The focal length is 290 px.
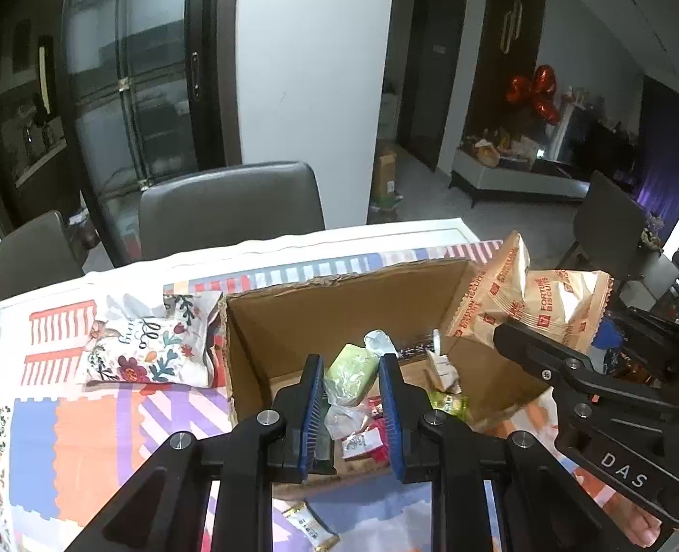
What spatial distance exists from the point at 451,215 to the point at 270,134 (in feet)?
4.839

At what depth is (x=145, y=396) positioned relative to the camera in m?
0.288

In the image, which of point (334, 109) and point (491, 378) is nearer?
point (491, 378)

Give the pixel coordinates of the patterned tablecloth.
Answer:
(102, 436)

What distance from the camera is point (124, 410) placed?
26.8cm

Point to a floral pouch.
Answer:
[150,341]

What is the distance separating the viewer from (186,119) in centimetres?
101.3

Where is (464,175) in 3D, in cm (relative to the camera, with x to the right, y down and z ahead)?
(102.6, -83.7, 216.7)

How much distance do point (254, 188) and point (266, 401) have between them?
39.5 cm

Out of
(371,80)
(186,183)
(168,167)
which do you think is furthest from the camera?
(168,167)

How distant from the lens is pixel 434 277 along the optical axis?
269mm

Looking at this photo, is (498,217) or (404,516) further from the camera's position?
(498,217)

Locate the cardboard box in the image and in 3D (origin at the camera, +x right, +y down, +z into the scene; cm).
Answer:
[335,308], at (-0.3, 2.9, 25.9)

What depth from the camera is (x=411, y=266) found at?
25.3cm

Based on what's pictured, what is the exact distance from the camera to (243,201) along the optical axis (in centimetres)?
53.1

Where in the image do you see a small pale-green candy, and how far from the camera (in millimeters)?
[352,379], 112 millimeters

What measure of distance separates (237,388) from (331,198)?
1.294 meters

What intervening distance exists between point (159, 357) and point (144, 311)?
60 mm

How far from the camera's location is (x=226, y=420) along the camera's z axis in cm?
28.4

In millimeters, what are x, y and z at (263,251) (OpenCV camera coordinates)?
(-132, -43, 496)

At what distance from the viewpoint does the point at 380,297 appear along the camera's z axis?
267 mm
